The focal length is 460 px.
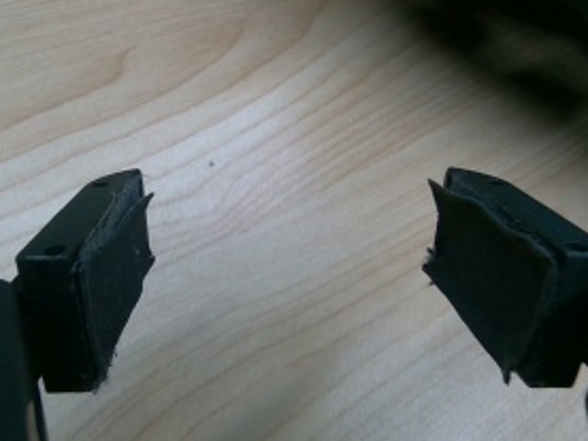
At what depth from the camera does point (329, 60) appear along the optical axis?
0.18 metres

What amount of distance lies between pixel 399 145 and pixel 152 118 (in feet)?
0.28

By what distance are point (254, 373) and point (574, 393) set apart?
0.288 feet

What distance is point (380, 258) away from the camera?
0.14 meters

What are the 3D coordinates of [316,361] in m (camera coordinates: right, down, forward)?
(0.006, 0.036, 0.120)

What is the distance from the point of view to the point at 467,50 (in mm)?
207

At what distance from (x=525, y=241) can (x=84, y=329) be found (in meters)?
0.07

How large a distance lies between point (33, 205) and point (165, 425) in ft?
0.23

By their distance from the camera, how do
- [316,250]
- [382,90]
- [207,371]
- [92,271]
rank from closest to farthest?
[92,271], [207,371], [316,250], [382,90]

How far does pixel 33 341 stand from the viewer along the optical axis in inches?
2.74

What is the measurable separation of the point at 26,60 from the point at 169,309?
0.10 m

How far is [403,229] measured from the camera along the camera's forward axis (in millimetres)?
149

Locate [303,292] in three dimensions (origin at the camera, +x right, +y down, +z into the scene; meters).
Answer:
(0.002, 0.020, 0.129)

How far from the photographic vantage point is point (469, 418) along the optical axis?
0.12 meters

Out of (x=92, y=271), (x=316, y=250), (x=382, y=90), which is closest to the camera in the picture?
(x=92, y=271)

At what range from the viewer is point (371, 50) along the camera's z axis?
192 mm

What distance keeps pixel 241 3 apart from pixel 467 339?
15.3cm

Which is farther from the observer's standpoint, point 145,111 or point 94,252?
point 145,111

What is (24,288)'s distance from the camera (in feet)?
0.23

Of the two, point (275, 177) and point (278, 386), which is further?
point (275, 177)

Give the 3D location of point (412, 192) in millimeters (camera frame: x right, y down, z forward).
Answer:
(39, -9, 157)

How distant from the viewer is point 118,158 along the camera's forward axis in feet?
0.45

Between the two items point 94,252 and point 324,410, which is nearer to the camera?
point 94,252
